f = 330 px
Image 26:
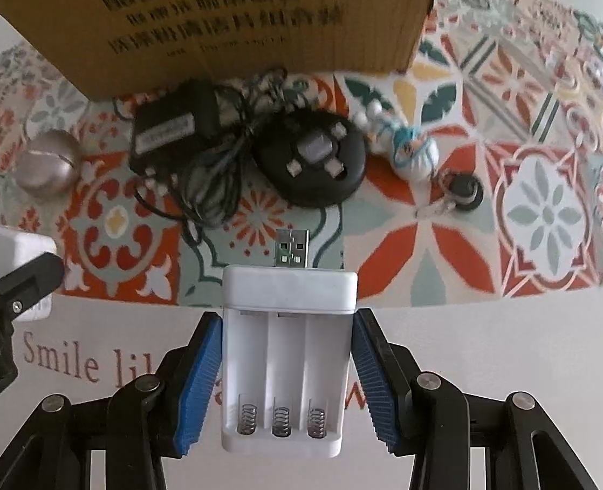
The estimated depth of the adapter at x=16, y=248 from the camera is 4.3 inches.
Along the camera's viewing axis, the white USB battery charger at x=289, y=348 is 4.4 inches out.
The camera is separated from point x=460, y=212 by 6.8 inches.
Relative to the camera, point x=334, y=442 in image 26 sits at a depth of 4.1 inches.
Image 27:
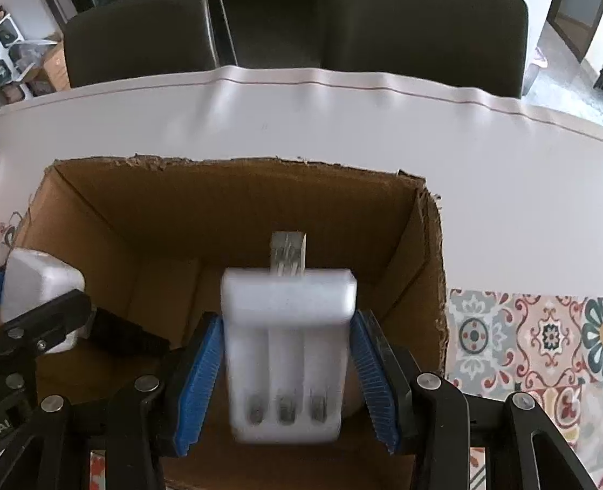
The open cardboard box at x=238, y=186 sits 6.6 inches from the camera.
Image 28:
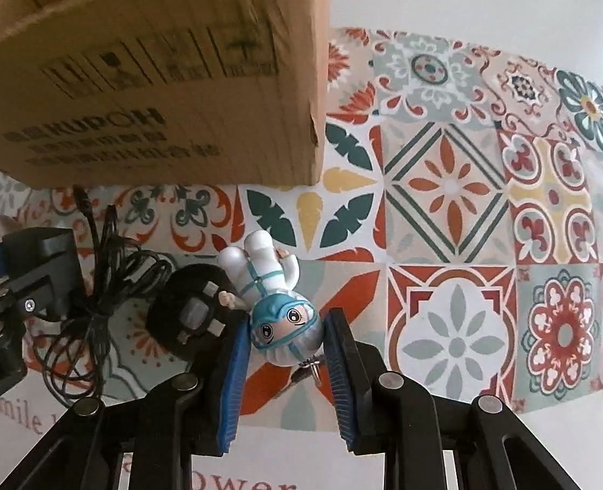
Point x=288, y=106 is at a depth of 4.4 inches.
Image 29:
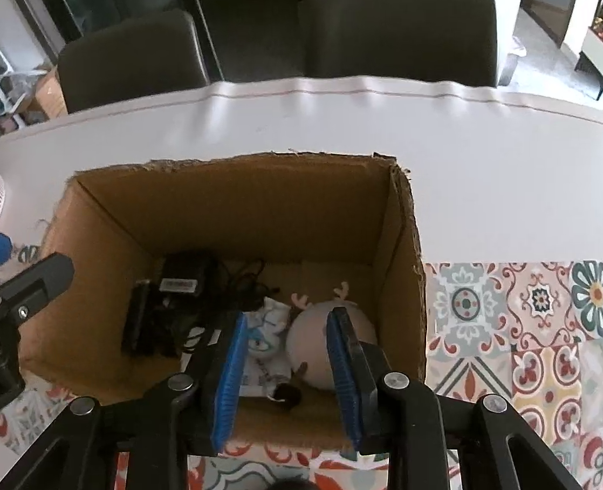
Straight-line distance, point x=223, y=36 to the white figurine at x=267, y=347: 89.2 inches.
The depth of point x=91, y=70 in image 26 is 6.4 inches.
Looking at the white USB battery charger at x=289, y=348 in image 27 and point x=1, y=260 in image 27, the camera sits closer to the white USB battery charger at x=289, y=348 in image 27.
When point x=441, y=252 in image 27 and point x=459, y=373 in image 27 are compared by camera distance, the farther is point x=459, y=373 in image 27.
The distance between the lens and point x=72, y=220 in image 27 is 7.8 inches.
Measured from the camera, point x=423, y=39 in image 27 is 18.7 inches away.
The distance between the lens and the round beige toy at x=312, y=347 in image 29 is 9.4 inches.
